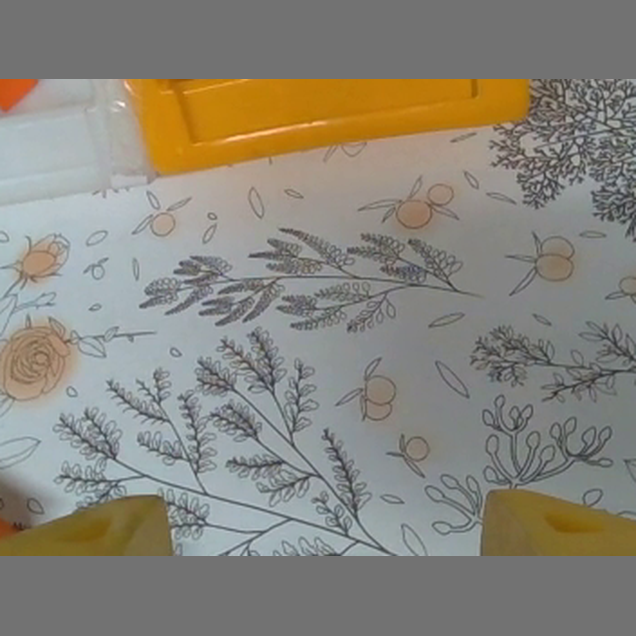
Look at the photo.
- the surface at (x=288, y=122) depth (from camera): 8.4 inches
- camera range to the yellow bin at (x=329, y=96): 8.2 inches
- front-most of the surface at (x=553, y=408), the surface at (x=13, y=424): the surface at (x=553, y=408)
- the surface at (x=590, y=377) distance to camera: 8.1 inches
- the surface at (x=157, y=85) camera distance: 8.2 inches
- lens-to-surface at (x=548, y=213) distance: 8.8 inches
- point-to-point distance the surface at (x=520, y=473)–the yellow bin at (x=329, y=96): 4.8 inches
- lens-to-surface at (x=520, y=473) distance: 7.9 inches
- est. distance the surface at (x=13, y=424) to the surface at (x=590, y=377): 7.3 inches
